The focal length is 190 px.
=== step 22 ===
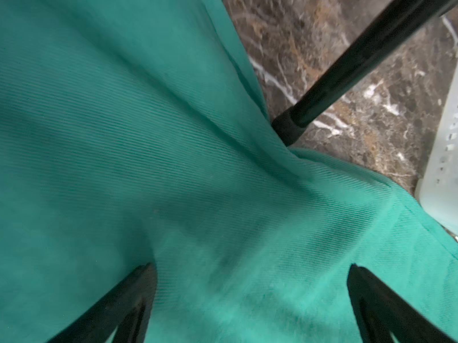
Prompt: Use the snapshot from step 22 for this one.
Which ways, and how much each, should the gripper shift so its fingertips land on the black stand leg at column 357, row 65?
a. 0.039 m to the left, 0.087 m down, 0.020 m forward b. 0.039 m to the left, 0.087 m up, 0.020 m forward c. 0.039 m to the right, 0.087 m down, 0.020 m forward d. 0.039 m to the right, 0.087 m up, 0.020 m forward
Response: d

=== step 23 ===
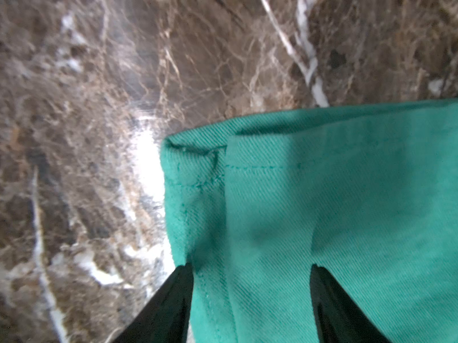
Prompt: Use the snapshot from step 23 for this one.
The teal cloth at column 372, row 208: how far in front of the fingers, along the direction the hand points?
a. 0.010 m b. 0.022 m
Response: b

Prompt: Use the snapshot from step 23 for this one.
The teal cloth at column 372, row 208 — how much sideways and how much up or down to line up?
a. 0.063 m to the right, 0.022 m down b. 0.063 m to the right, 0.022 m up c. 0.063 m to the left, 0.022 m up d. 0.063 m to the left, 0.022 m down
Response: b

